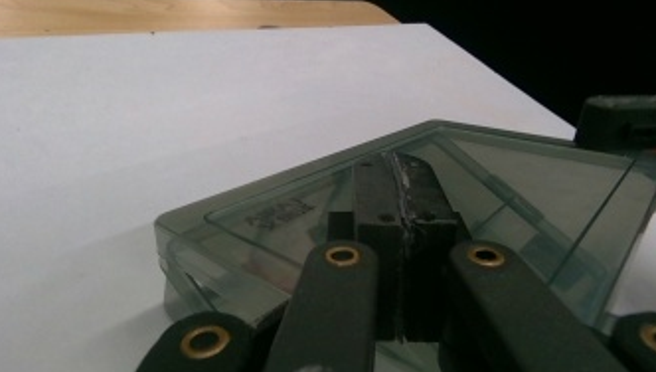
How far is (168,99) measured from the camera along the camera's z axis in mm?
275

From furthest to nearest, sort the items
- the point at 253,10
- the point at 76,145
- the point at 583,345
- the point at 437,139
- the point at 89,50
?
the point at 253,10
the point at 89,50
the point at 437,139
the point at 76,145
the point at 583,345

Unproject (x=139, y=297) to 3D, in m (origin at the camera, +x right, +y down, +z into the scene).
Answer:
(-0.077, 0.046, 0.177)

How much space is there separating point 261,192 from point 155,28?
0.866 ft

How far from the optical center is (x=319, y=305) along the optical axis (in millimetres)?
62

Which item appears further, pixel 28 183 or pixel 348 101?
pixel 348 101

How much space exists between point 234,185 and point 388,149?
89 millimetres

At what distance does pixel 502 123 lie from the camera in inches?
17.04

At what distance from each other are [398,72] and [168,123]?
0.256 metres

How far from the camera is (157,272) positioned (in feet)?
0.616

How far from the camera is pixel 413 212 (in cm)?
8.5

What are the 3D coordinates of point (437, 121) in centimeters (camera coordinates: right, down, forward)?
(7.2, -4.2, 27.9)

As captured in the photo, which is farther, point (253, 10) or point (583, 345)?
point (253, 10)

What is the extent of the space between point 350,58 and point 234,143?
19.9cm

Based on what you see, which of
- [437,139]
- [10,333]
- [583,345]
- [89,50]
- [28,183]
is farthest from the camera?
[89,50]

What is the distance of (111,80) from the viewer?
0.269 metres

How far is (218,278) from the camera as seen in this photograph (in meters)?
0.134

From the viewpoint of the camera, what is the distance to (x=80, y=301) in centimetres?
16.8

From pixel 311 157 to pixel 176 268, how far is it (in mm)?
146

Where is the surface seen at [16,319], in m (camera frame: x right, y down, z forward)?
(-0.112, 0.048, 0.156)

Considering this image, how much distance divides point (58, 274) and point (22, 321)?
22mm

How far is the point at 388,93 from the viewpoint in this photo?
392mm

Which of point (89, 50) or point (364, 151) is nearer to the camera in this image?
point (364, 151)
